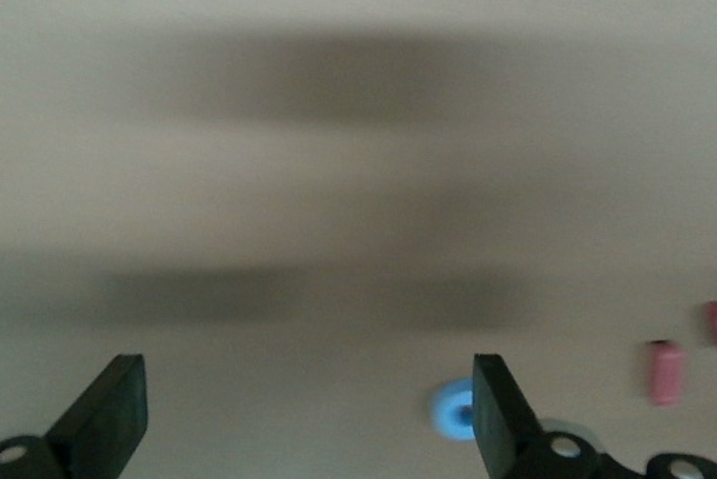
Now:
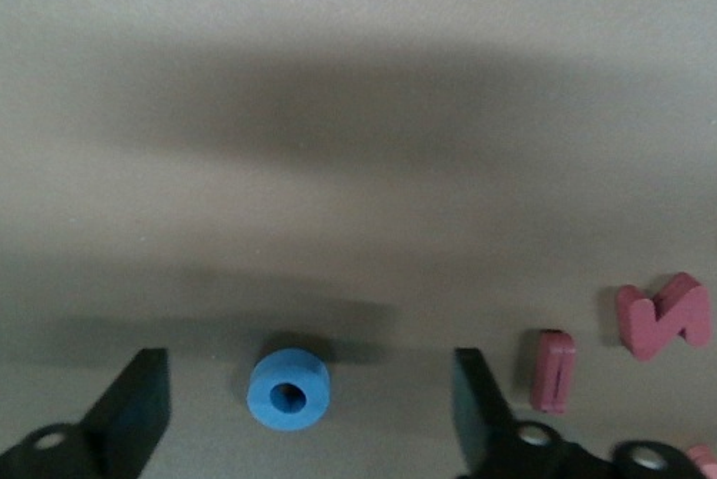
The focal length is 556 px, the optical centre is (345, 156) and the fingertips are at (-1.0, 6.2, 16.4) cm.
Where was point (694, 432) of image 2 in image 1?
out of view
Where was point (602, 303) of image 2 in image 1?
[696, 315]
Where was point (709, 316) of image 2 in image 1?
out of view
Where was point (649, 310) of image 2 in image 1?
out of view
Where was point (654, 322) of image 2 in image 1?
out of view
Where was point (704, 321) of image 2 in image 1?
out of view
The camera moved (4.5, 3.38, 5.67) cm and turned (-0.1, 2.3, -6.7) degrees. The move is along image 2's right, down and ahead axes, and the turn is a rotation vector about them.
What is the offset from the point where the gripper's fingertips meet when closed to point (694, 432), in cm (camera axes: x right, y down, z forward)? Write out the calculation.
Same point in image 1: out of view, so can't triangulate
Depth by eye ≈ 18.8 cm
Right of the camera ≈ 12.0 cm
Down from the camera ≈ 9.5 cm
Offset = (right, down, depth) − fingertips = (12.0, 9.5, 18.8) − (-1.0, 6.2, 16.4) = (13.0, 3.3, 2.4) cm
Is that point where the fingertips would close? no
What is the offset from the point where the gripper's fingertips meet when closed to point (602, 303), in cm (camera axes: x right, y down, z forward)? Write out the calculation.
Same point in image 1: (696, 315)
Lens distortion: small
Corrected for the turn = (696, 315) rotated by (0.1, -2.3, 6.7) degrees = (645, 348)
Parallax in y = 348 − 303 = 45 px
Pixels from centre = 348 − 156 = 192 px
Depth = (focal length × move down − pixels from centre × move ahead) ÷ parallax = (556 × 3.38 − 192 × 5.67) ÷ 45 = (1879.28 − 1088.64) ÷ 45 = 790.64 ÷ 45 = 17.6 cm
Right of the camera = (x − centre x) × depth ÷ focal length = (602 − 345) × 17.6 ÷ 556 = 8.1 cm
Down from the camera = (y − centre y) × depth ÷ focal length = (303 − 156) × 17.6 ÷ 556 = 4.7 cm
Offset = (right, down, depth) − fingertips = (8.1, 4.7, 17.6) − (-1.0, 6.2, 16.4) = (9.1, -1.5, 1.2) cm
Is that point where the fingertips would close? no
